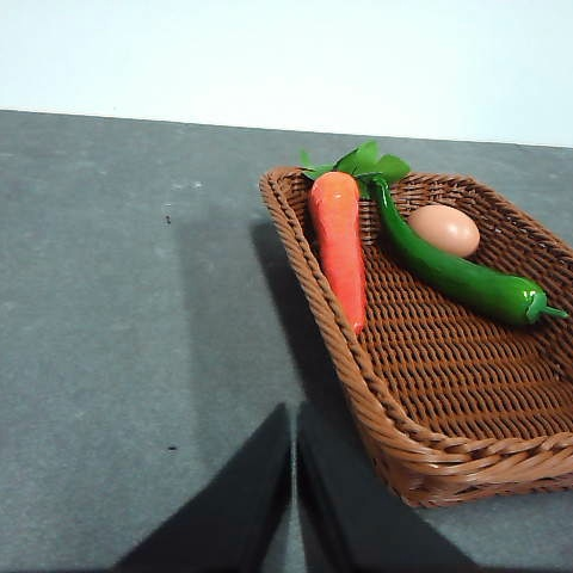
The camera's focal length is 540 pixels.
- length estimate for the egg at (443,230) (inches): 2
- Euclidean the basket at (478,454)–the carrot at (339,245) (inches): 7
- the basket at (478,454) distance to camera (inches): 8
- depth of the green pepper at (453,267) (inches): 15
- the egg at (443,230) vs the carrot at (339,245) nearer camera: carrot
